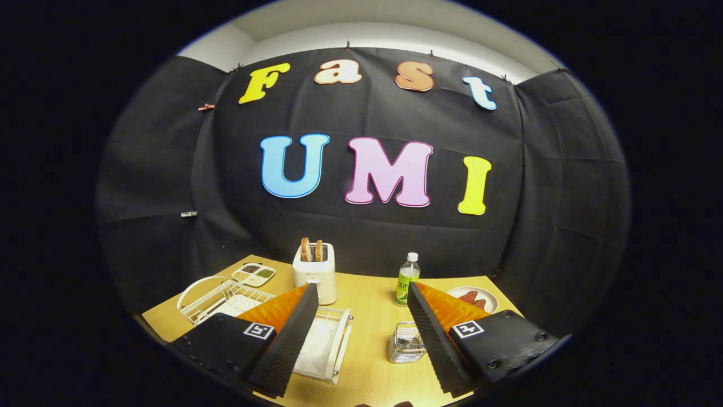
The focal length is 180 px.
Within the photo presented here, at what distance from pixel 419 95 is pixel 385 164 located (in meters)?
0.42

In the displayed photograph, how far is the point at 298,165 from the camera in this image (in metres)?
0.70

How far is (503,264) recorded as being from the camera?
0.81m

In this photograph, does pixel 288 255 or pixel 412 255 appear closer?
pixel 412 255

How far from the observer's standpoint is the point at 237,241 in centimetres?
78.1

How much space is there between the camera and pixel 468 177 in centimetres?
72.1

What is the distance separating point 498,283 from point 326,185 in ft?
3.68

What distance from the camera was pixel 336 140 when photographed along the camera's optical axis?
2.257 ft

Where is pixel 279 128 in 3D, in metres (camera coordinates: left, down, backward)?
(0.381, -0.419, -0.676)

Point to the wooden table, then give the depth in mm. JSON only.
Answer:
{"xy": [367, 339], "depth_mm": 359}

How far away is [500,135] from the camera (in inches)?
26.95

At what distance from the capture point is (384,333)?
1.264 ft

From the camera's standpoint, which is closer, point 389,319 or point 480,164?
point 389,319

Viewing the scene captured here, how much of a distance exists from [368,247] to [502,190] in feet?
2.38

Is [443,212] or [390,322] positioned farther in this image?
[443,212]

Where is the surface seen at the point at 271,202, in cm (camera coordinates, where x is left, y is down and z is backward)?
(41.2, -4.3, -73.1)

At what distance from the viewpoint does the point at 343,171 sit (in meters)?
0.71

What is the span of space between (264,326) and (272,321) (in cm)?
1.5
